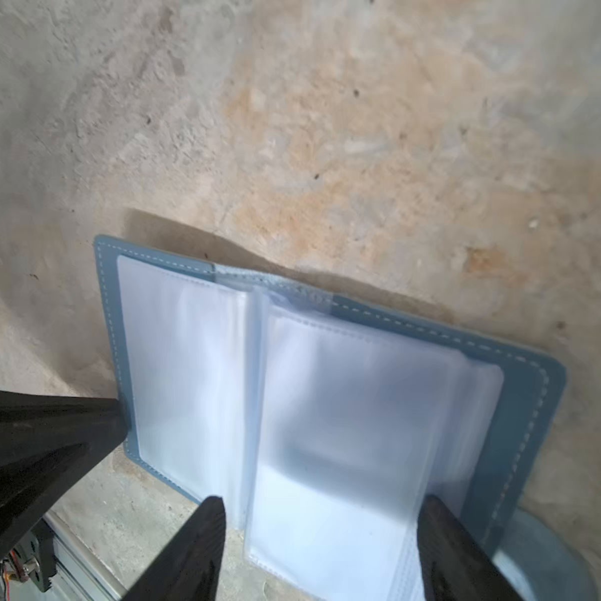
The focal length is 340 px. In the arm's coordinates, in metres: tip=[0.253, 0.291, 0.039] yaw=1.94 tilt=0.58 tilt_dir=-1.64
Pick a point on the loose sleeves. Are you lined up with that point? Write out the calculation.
Loose sleeves: at (344, 416)
Spot straight below the gripper: (333, 487)
Offset right in the picture ≈ 0.003 m
Offset up in the picture ≈ 0.024 m
Picture right, in the arm's axes = (cos(yaw), sin(yaw)) = (cos(1.94), sin(1.94)) = (-0.361, 0.933)
Picture up, in the arm's axes = (-sin(yaw), cos(yaw)) = (-0.933, -0.361)
Move = offset right × picture right + offset up × picture up = 0.003 × (-0.361, 0.933) + 0.024 × (-0.933, -0.361) = (-0.023, -0.006) m
Goal = tip + move = (0.253, 0.291) + (-0.023, -0.006) = (0.230, 0.285) m
Distance to move = √((-0.023)² + (-0.006)²) = 0.024 m
Lined up (within 0.02 m)? 0.024 ≥ 0.02, so no
